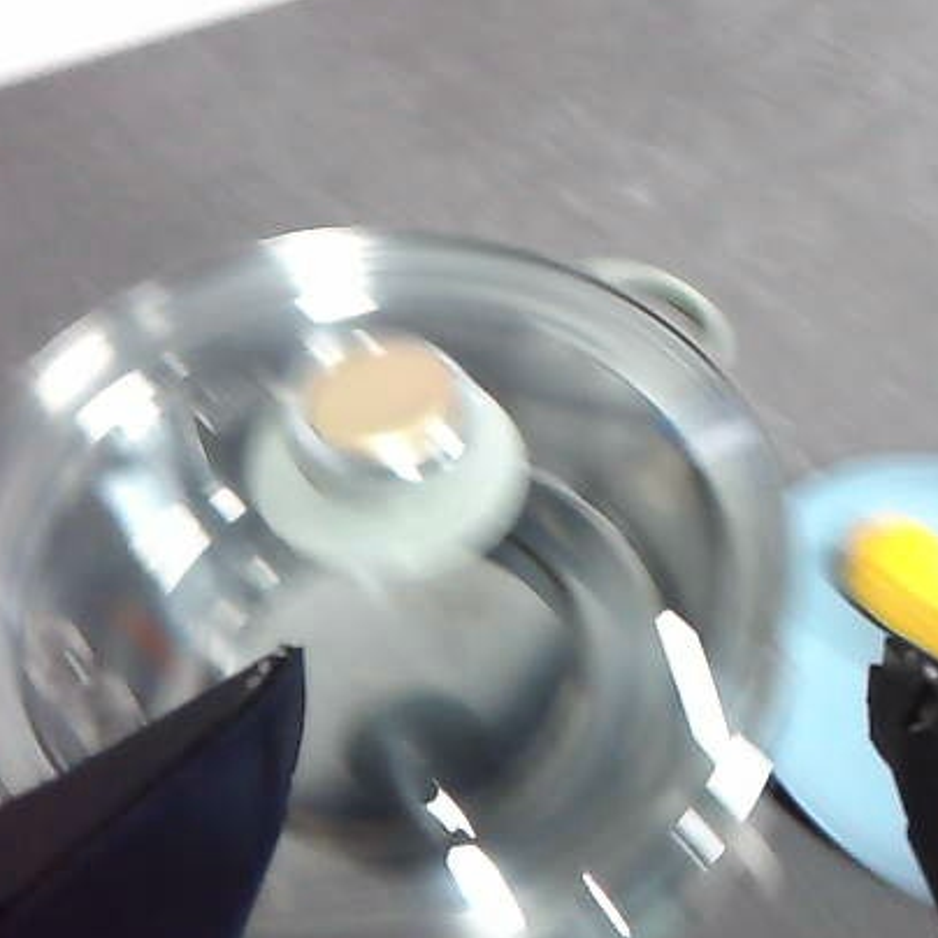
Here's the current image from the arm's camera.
**If the image were flipped top-to-bottom, would the yellow corn lie to the left or right of the lid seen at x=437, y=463?**
right

**If the yellow corn were moved across to the opposite side of the gripper, which way would it go in the image, left or right?**
left

**In a depth map where nearer surfaces are rendered brighter, which of the lid or the yellow corn would appear brighter?**
the lid

**A rangefinder aimed at the yellow corn accidentally measured the lid instead. Is the resulting reading for the yellow corn too low or too high?**
too low

